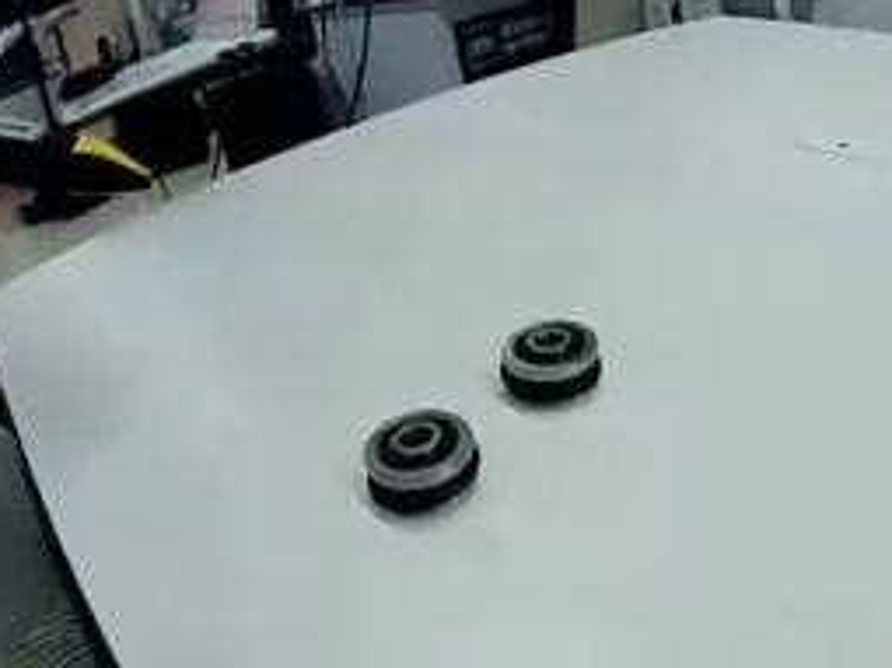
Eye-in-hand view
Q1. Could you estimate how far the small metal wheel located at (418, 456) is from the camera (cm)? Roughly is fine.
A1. That's 26cm.

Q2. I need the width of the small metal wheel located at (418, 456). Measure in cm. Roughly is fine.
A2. Probably around 4cm.

